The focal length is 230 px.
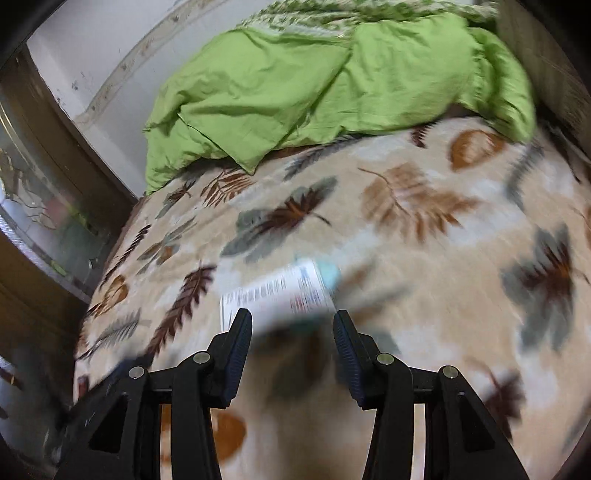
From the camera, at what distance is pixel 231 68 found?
1.058ft

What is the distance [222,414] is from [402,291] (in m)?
0.214

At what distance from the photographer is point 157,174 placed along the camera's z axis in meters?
0.563

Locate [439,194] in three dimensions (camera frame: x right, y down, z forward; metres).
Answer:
(0.182, -0.075, 0.230)

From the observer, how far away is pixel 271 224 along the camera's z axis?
0.311m

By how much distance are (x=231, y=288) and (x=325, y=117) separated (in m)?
0.358

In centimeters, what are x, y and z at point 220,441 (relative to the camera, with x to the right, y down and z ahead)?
(-7.0, 18.3, 15.9)

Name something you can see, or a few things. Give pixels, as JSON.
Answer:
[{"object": "white wall", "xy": [92, 55]}, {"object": "dark wooden cabinet", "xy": [44, 207]}]

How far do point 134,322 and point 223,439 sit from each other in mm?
259

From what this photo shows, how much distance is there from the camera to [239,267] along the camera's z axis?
0.287 meters

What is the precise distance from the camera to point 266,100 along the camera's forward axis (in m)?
0.338

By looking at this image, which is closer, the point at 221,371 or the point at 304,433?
the point at 221,371

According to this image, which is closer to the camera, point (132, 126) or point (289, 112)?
point (289, 112)

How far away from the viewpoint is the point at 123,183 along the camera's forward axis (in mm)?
856

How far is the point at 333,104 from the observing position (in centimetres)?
36.6

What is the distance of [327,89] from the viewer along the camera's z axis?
0.351m

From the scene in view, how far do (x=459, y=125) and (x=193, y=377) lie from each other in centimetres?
51.2

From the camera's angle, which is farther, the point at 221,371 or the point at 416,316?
the point at 416,316
